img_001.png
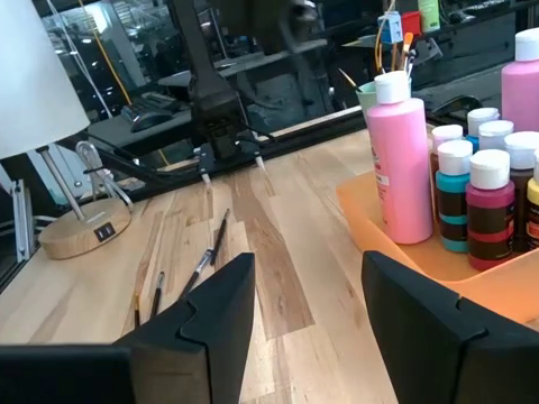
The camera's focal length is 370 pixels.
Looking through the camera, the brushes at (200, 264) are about forty-four centimetres away.
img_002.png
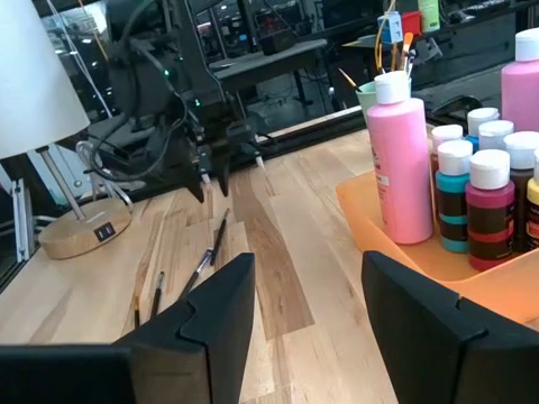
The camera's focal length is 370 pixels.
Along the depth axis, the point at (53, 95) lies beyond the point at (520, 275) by twenty-nine centimetres.
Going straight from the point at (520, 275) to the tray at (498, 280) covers two centimetres.
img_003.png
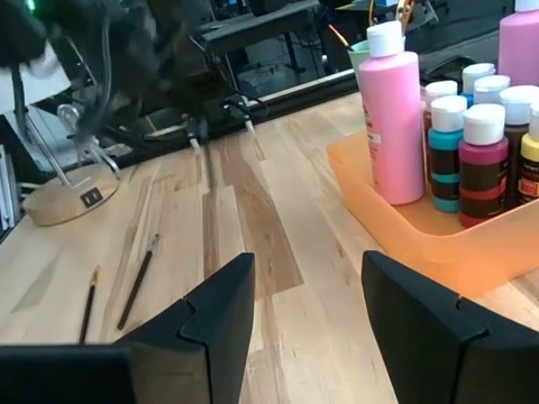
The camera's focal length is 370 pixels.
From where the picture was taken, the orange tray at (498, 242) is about twenty-two centimetres away.
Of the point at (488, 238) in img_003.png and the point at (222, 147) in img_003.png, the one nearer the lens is the point at (488, 238) in img_003.png.
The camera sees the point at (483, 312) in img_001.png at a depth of seven centimetres.
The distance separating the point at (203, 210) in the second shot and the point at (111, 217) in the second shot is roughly fifteen centimetres.
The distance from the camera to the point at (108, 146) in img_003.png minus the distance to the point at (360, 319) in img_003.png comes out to forty-five centimetres.
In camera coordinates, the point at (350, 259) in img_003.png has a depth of thirty-one centimetres.
